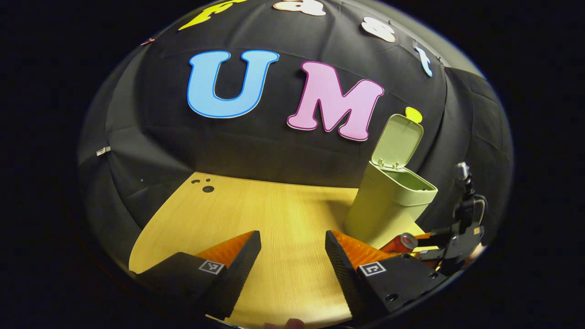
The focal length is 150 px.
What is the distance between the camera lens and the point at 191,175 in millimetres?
614

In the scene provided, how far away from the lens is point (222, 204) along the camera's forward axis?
0.488 m

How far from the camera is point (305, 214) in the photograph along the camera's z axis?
0.524 metres

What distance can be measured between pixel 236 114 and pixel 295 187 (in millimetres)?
456

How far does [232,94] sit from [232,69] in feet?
0.353

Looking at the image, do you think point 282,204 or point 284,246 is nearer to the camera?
point 284,246

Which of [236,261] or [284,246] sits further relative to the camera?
[284,246]

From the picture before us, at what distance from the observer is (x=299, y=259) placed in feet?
1.083

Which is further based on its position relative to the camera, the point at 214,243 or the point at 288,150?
the point at 288,150

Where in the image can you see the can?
(402, 241)

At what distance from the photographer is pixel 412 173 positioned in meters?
0.409

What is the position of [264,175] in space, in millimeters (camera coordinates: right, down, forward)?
(-126, 41, 648)

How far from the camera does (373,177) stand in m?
0.350

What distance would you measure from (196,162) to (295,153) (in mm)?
460

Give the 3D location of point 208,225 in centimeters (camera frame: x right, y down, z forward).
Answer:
(-26.8, 20.7, 37.7)

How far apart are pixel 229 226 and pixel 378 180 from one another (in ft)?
1.511

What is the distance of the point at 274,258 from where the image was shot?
1.050 feet

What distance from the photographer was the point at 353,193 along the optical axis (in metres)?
0.724
